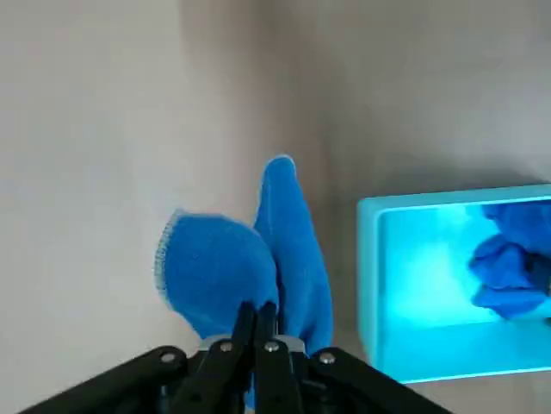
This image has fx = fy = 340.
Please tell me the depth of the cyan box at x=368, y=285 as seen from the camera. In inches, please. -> 17.2 inches
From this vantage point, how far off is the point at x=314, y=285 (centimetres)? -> 16.6 centimetres
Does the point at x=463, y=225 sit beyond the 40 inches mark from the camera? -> no
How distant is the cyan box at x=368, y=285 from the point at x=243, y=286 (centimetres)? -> 32.0 centimetres
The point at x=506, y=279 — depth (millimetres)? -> 438 millimetres
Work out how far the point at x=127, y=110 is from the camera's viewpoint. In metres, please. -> 0.432 metres
